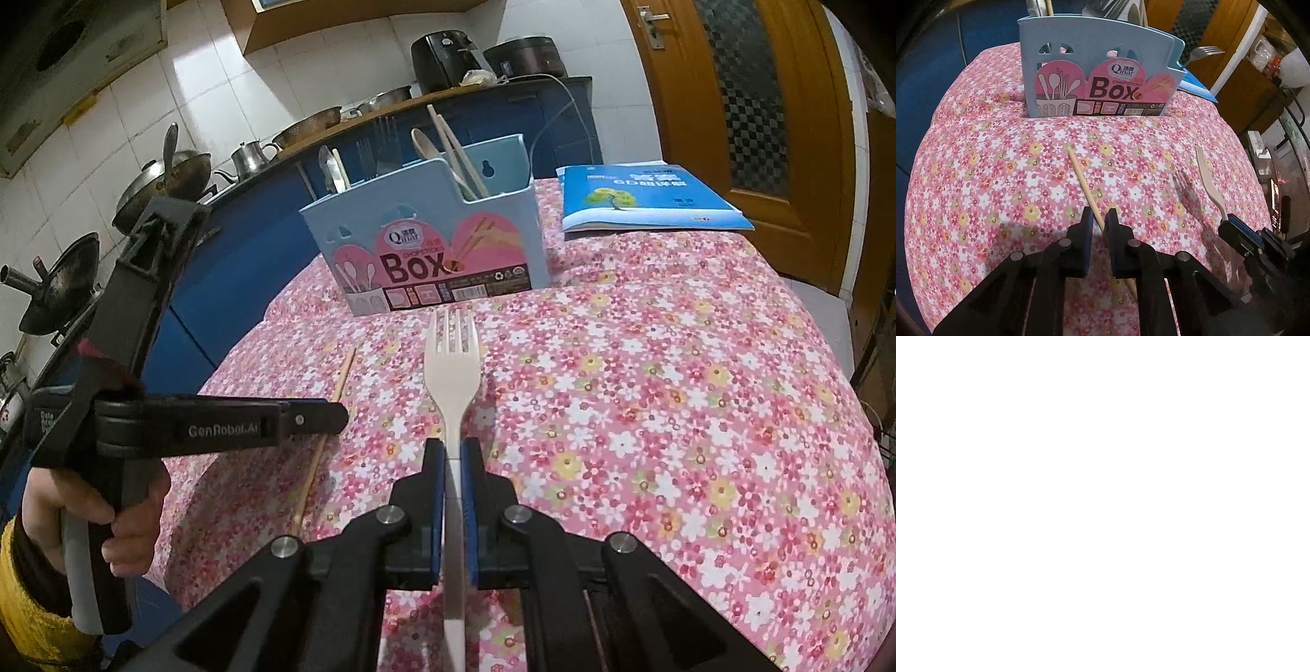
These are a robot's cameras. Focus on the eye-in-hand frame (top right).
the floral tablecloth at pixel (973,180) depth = 0.113 m
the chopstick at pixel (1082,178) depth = 0.134 m
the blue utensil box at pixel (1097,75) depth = 0.130 m
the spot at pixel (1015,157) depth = 0.132 m
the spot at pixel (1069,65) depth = 0.118 m
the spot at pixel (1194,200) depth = 0.148 m
